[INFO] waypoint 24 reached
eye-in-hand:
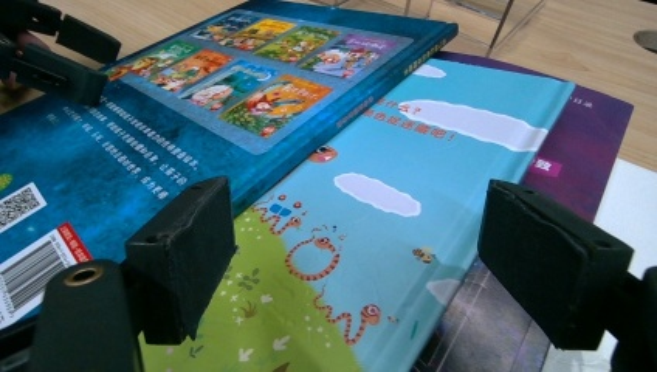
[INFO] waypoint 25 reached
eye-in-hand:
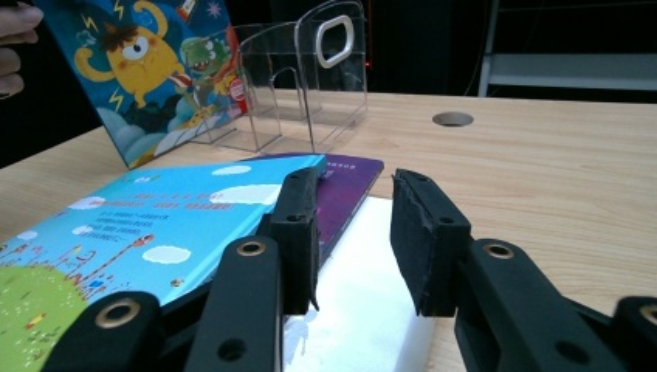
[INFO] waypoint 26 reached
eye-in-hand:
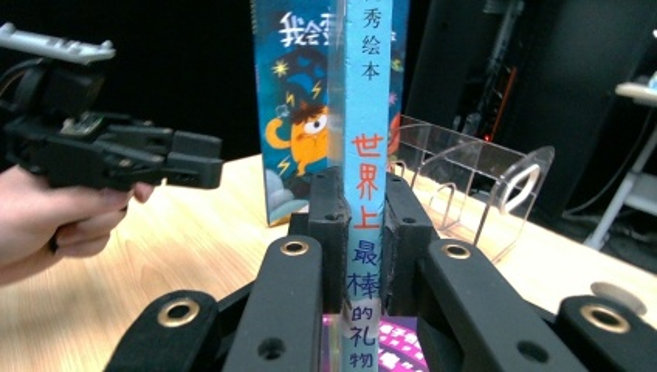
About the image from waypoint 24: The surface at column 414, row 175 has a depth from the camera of 140 mm.
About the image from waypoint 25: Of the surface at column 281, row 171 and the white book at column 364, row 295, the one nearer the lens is the white book at column 364, row 295.
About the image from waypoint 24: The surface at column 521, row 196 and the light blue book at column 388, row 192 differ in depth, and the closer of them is the surface at column 521, row 196.
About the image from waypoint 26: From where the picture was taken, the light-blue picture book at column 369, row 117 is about 78 mm away.
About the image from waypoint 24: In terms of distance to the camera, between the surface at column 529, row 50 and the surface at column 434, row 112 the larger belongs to the surface at column 529, row 50.
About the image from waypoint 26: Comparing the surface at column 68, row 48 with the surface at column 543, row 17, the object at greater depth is the surface at column 543, row 17.
